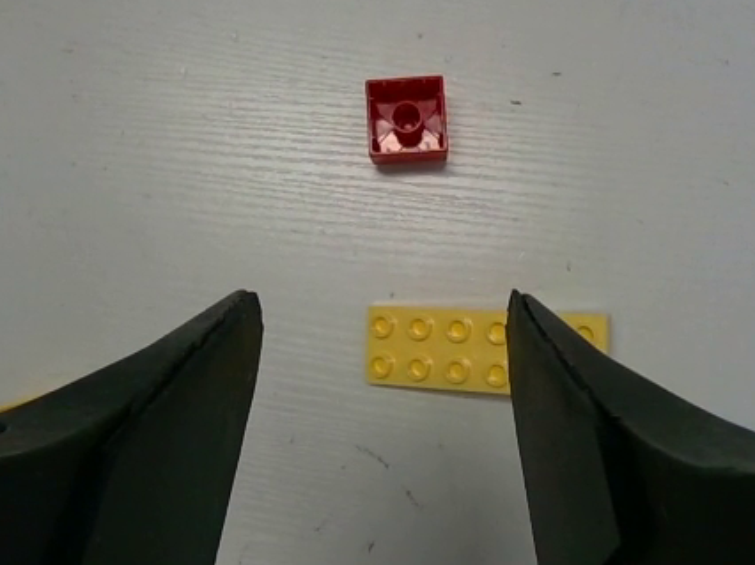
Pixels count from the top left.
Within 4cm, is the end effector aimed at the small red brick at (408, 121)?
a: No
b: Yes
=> a
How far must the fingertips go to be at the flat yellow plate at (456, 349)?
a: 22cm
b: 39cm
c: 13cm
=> c
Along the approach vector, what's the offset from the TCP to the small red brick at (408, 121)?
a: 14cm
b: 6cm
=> a
